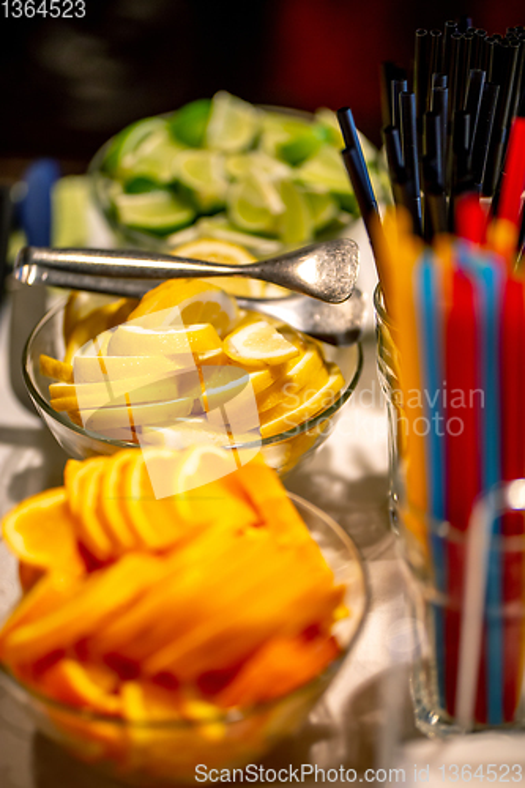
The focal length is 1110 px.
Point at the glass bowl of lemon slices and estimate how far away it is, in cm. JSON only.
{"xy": [185, 377], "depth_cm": 54.5}
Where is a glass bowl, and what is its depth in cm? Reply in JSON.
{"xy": [104, 445], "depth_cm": 53.5}
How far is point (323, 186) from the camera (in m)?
0.76
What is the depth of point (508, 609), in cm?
43.0
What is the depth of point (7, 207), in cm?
78.1
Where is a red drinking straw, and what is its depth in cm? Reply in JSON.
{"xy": [461, 449], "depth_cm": 41.6}
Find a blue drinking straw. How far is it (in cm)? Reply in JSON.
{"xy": [492, 462], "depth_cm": 41.6}
